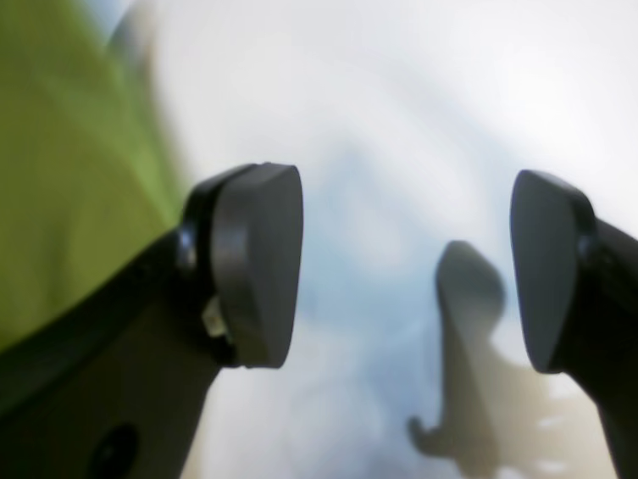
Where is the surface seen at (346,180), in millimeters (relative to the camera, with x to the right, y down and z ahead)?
(14, -28, 223)

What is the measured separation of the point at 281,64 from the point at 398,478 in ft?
0.690

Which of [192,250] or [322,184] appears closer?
[192,250]

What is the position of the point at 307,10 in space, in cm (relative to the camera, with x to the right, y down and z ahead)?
(-0.5, -11.0, 22.9)

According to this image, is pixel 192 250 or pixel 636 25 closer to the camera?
pixel 192 250

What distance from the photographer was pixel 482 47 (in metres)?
0.186

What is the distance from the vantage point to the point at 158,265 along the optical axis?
0.287 ft

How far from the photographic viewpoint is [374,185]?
0.708ft

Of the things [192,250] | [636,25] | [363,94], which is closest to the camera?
[192,250]

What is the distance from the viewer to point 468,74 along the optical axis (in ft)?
0.622

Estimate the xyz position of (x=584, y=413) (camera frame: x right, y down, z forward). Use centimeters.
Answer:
(10.8, 7.1, 17.4)

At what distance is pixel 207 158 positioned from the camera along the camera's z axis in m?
0.265

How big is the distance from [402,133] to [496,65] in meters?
0.049

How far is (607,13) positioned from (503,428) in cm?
17.4

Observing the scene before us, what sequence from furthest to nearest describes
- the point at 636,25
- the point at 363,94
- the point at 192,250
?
the point at 363,94
the point at 636,25
the point at 192,250

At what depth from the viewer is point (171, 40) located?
0.274 m

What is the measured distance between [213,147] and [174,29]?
71 mm

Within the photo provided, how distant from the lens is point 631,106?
0.158 metres

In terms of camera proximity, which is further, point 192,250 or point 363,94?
point 363,94

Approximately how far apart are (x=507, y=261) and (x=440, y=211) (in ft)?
0.119

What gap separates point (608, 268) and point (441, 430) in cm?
15.8

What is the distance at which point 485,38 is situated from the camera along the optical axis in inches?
7.28

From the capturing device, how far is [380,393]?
22.1 cm
